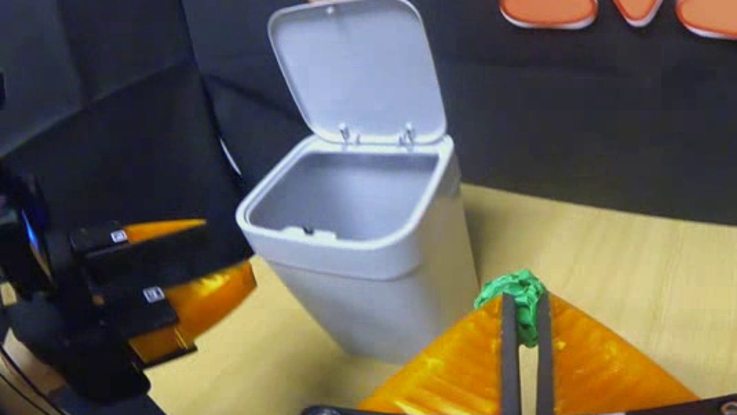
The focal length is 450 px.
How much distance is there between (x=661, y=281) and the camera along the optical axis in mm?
538

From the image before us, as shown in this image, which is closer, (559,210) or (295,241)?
(295,241)

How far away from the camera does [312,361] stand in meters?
0.662

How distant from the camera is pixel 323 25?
42.8cm

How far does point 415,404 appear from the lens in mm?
92

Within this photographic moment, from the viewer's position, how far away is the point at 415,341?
502 millimetres

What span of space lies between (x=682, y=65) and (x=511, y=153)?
32.3 centimetres

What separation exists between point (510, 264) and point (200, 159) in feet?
2.543

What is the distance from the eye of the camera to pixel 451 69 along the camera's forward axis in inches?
23.06

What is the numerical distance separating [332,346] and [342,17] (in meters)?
0.530

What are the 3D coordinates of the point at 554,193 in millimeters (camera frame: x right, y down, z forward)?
(303, -19, 685)

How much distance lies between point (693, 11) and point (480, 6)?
0.257m

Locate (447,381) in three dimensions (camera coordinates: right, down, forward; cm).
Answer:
(1.5, 4.8, 10.0)

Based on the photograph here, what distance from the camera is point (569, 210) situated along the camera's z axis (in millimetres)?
713

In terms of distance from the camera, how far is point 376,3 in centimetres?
38.2

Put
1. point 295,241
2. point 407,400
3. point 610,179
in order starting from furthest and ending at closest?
point 610,179
point 295,241
point 407,400

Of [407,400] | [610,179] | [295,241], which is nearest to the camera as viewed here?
[407,400]

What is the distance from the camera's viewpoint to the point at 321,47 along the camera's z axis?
453mm

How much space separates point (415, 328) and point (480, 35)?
0.409 m

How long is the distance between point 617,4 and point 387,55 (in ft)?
0.828

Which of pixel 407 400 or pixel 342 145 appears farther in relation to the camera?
pixel 342 145

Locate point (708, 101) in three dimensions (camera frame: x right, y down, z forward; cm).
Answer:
(38.0, -12.2, 37.9)

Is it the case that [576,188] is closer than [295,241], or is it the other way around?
[295,241]
